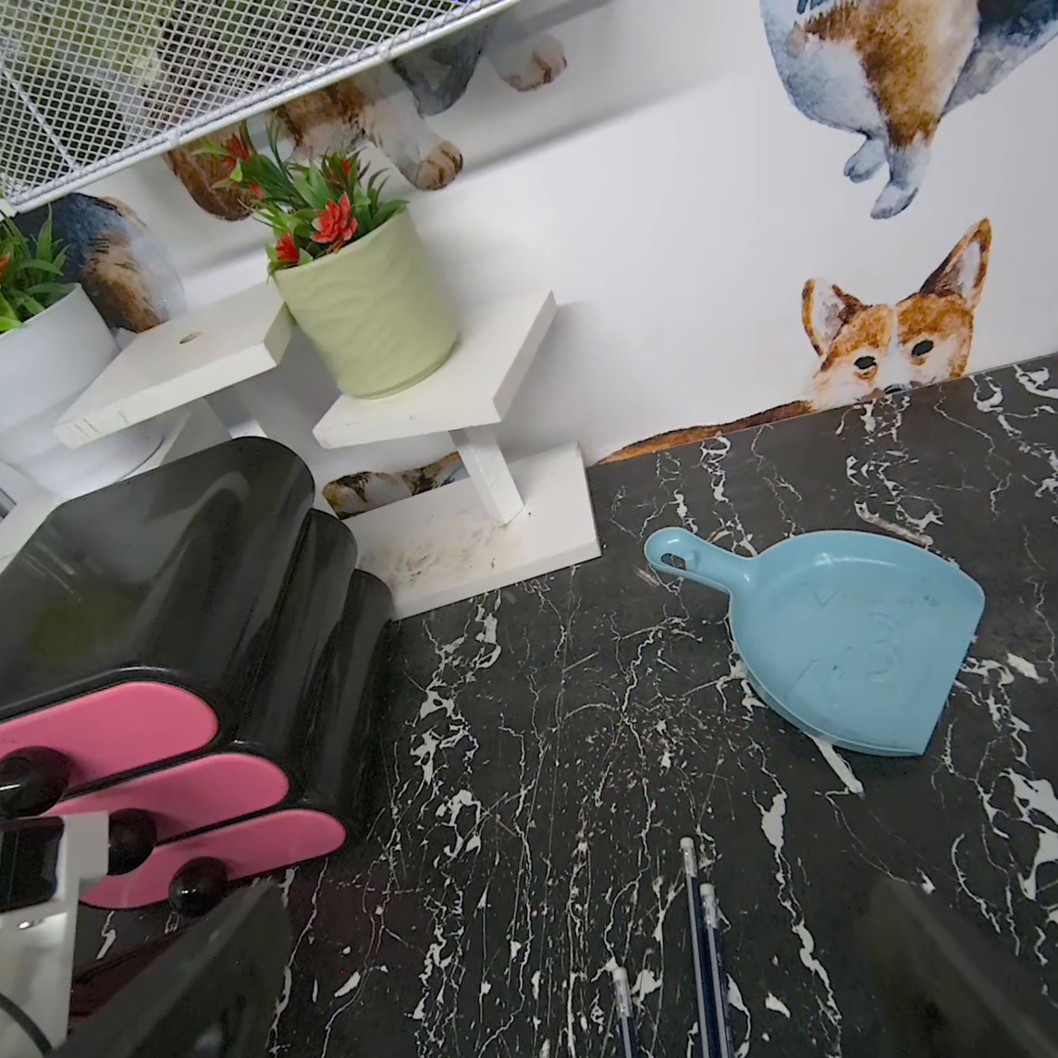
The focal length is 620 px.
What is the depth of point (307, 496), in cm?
41.3
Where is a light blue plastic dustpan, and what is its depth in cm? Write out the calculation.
Position in the image: (855, 614)
Edge pixels: (646, 547), (953, 679)
Size in the image = √((953 − 646)² + (679 − 547)²) = 334 px
Physical size ≈ 20.4 cm
Depth = focal length × physical size / size in the image = 620 × 20.4 / 334 = 37.9 cm
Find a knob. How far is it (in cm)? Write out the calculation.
Position in the image: (29, 776)
Edge pixels: (23, 748), (31, 816)
Size in the image = √((31 − 23)² + (816 − 748)²) = 68 px
Physical size ≈ 2.9 cm
Depth = focal length × physical size / size in the image = 620 × 2.9 / 68 = 26.4 cm
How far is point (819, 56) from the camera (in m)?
0.43
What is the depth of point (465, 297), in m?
0.55
